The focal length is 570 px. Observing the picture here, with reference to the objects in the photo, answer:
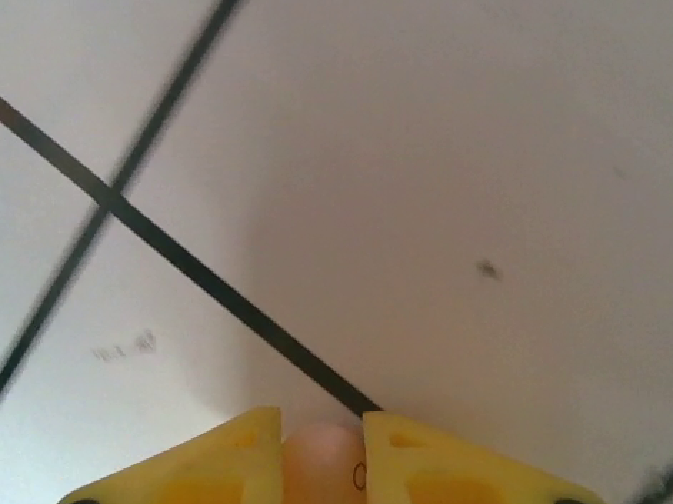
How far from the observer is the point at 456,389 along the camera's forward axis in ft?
0.301

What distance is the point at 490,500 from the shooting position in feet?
0.232

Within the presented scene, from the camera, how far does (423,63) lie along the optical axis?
83 millimetres

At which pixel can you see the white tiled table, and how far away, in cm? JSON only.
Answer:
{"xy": [457, 100], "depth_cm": 8.3}

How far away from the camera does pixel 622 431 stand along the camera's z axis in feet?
0.287

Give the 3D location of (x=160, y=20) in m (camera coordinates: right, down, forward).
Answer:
(-0.029, -0.038, 0.090)

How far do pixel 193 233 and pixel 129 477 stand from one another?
41 millimetres

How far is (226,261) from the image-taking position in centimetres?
9.6

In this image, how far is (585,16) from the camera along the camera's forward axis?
78 millimetres

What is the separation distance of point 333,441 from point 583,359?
0.134 feet

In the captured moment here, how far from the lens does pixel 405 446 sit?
0.081 m

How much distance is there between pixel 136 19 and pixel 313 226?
0.149 ft

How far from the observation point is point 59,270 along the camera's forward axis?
0.103 metres

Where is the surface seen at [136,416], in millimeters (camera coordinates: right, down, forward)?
(-38, 31, 106)

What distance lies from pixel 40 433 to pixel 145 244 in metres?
0.047
